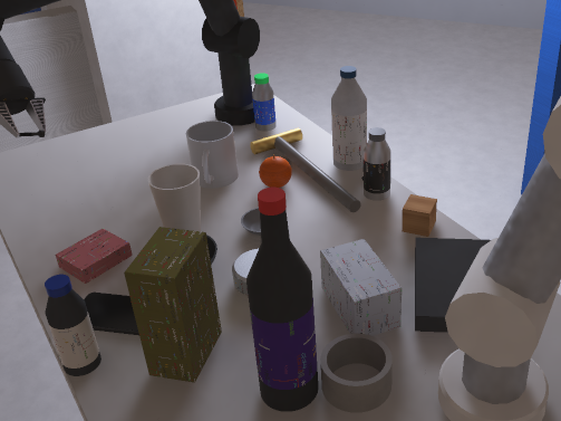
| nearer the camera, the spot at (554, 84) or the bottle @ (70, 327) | the bottle @ (70, 327) |
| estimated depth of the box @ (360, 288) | 96.9 cm |
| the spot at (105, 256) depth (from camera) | 115.8 cm |
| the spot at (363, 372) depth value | 93.9 cm |
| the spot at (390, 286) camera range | 96.8 cm |
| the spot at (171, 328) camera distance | 90.5 cm |
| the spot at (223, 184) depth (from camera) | 136.0 cm |
